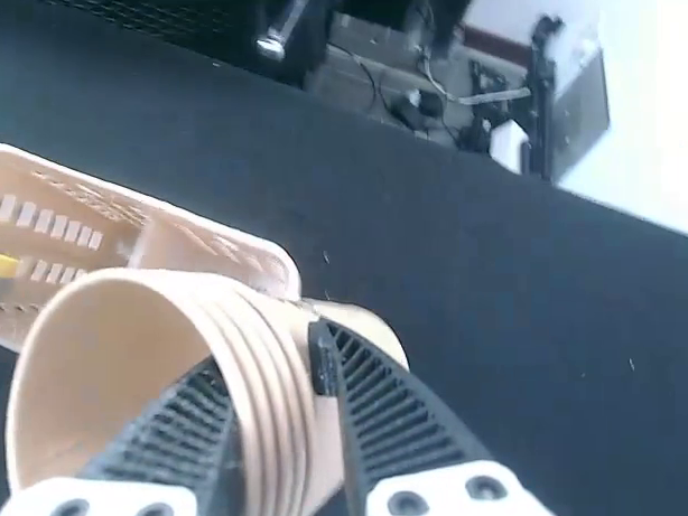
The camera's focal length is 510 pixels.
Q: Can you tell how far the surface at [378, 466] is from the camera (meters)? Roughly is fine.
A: Roughly 0.08m
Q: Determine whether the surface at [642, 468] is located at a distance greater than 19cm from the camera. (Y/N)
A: Y
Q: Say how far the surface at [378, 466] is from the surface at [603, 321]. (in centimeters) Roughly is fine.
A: Roughly 39cm
